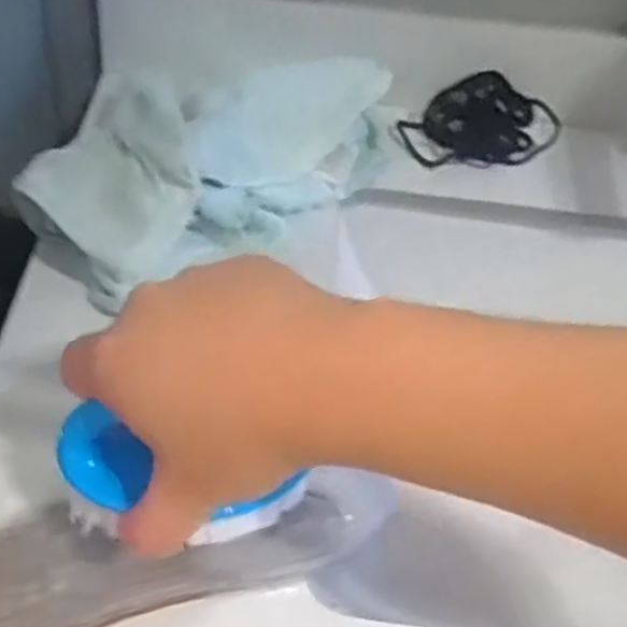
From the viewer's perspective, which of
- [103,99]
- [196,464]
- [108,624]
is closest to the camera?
[196,464]

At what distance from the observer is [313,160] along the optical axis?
0.535 meters

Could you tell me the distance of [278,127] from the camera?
524mm

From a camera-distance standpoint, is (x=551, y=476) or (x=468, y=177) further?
(x=468, y=177)

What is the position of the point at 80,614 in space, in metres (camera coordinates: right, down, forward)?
(-0.100, 0.129, 0.336)

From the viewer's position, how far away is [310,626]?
35.6 centimetres

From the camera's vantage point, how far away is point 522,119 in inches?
24.65

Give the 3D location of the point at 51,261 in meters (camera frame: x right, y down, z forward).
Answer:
(-0.154, -0.030, 0.489)

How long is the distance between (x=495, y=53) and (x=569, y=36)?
47 millimetres

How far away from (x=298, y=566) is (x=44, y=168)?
25.9 centimetres

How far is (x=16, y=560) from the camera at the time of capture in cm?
34.9

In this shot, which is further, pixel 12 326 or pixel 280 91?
pixel 280 91

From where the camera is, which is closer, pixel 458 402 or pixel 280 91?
pixel 458 402

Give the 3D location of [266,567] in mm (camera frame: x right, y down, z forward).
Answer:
(-21, 116, 371)

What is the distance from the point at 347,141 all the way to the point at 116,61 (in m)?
0.183

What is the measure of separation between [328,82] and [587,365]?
34.2cm

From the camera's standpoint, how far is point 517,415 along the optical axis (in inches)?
10.81

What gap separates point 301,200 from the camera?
537 millimetres

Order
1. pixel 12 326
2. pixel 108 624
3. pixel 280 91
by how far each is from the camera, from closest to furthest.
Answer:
pixel 108 624
pixel 12 326
pixel 280 91

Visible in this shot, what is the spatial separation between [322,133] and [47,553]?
0.306 m

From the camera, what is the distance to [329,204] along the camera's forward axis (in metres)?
0.553

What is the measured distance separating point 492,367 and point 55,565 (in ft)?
0.682

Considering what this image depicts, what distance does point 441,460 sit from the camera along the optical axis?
281mm
